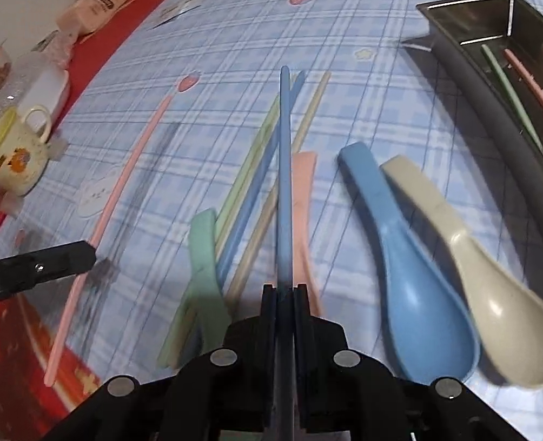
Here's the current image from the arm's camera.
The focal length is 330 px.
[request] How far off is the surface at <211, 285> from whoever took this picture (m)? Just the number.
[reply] 0.187
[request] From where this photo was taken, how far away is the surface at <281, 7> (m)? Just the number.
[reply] 0.321
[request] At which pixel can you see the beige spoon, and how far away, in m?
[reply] <501, 308>, 0.121 metres
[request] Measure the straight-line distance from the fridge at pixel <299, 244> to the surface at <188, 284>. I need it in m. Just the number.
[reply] can't see any fridge
